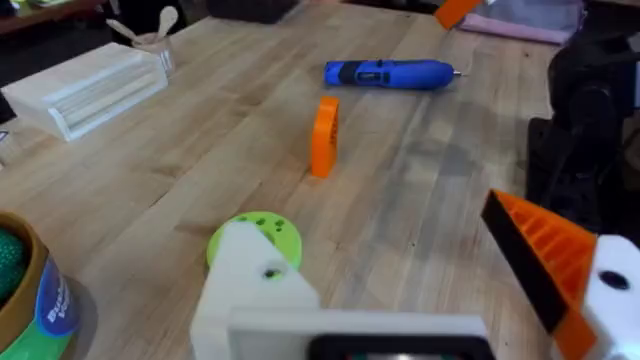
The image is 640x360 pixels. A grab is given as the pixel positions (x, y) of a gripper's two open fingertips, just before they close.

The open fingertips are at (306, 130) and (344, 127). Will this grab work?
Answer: Yes

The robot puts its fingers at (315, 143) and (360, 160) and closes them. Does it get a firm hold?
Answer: No

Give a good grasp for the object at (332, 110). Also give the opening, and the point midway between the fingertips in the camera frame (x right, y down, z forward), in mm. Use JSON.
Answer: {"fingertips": [[308, 125], [342, 132]], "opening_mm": 42, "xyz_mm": [10, -64, 427]}

